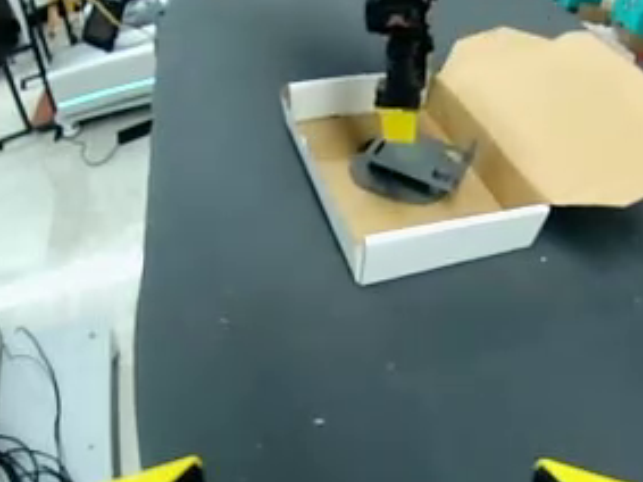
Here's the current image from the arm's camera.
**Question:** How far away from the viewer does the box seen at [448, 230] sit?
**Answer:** It's 29.9 cm away.

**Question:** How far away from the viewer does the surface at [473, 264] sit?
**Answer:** It's 32.9 cm away.

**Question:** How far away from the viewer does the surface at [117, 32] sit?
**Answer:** It's 160.9 cm away.

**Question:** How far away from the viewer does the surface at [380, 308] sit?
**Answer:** It's 30.4 cm away.

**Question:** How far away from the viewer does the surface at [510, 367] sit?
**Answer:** It's 27.4 cm away.

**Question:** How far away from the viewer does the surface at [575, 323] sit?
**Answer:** It's 29.4 cm away.

